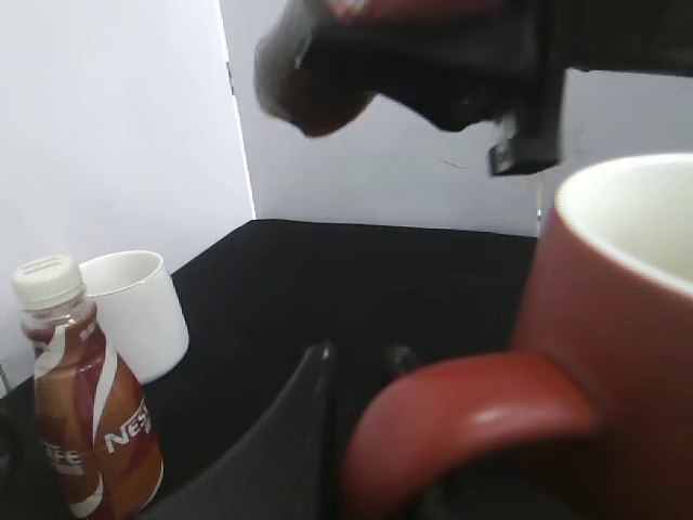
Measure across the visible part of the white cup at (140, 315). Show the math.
Real size ≈ 12.2 cm
Edges: (114, 252), (165, 373)
Apparent size = √((165 − 114)² + (373 − 252)²) = 131 px
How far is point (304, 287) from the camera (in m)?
0.572
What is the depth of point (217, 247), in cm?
69.3
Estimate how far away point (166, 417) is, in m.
0.403
